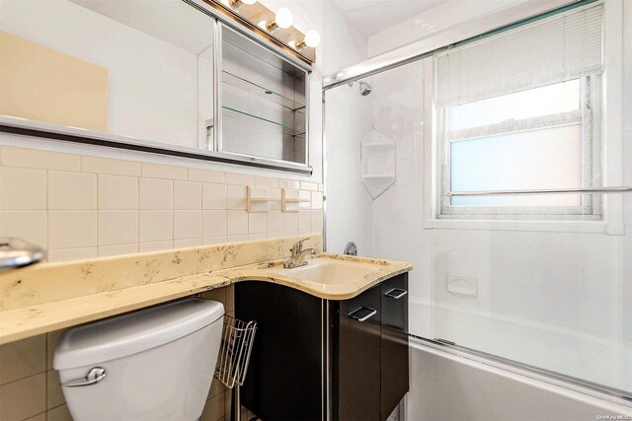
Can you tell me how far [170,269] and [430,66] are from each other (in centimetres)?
195

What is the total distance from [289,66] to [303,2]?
0.43m

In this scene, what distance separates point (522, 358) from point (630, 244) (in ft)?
2.51

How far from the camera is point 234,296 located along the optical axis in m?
1.18

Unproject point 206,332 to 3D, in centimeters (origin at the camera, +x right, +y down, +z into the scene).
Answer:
(-33, 37, 84)

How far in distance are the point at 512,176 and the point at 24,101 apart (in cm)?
216

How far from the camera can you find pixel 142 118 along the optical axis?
38.3 inches

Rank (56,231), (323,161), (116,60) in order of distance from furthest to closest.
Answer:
(323,161) > (116,60) > (56,231)

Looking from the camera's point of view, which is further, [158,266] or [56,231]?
[158,266]

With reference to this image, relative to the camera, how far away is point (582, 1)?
111 centimetres

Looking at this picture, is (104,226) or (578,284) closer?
(104,226)

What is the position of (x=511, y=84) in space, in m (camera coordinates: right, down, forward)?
(1.12, -0.73, 1.60)

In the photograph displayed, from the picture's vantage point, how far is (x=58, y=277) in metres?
0.77

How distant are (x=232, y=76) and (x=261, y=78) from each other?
202 millimetres

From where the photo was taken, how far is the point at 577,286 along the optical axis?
1.47m

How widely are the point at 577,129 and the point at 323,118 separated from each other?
1.39m

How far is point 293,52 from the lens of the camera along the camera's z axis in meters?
1.54

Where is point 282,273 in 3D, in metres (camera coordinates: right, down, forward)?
(-0.14, 0.26, 1.15)

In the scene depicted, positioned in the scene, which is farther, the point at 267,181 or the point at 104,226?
the point at 267,181

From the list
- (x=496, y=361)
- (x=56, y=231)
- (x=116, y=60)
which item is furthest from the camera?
(x=496, y=361)

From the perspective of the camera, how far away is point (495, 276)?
168 cm

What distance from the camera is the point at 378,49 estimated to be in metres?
2.25

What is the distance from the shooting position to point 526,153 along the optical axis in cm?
163
